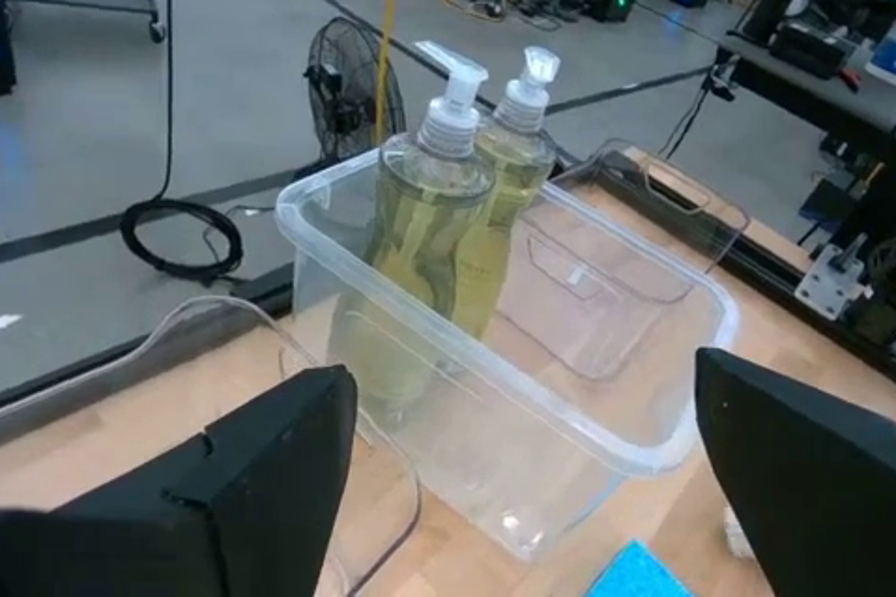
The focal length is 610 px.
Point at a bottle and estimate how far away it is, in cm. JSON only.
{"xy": [509, 146], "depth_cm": 35.9}
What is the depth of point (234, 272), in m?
1.707
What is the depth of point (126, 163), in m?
1.963
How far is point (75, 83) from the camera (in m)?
2.231
